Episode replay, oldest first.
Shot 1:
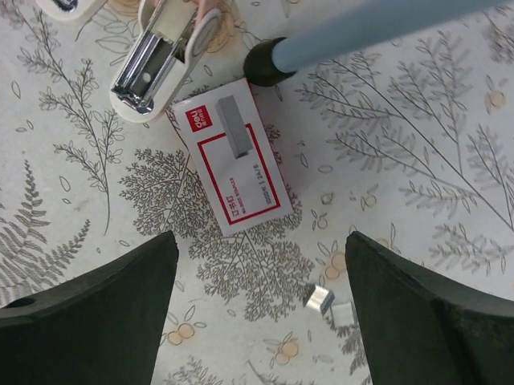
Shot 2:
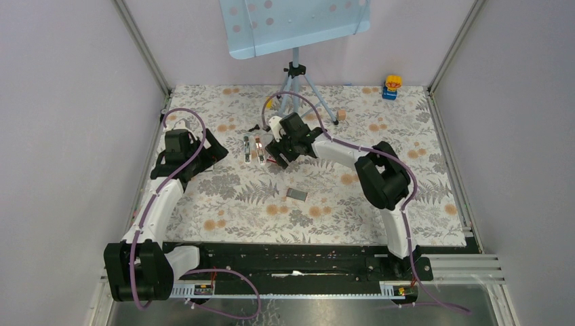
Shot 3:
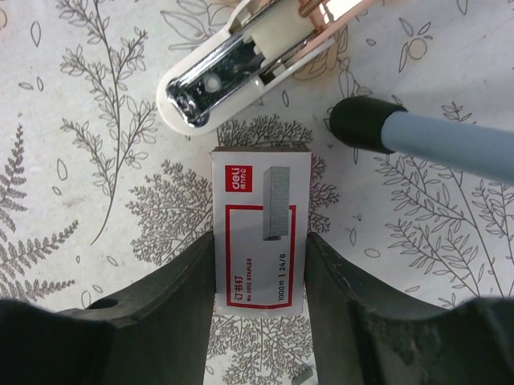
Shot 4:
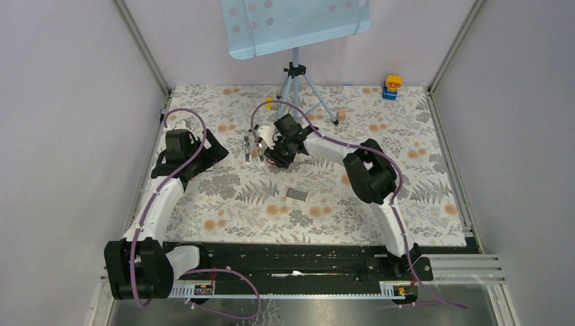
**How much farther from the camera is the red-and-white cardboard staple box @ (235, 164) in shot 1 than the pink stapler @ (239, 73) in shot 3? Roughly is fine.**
5 centimetres.

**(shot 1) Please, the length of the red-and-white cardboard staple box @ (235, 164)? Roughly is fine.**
7 centimetres.

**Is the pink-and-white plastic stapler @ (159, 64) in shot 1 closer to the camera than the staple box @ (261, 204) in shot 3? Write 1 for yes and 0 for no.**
0

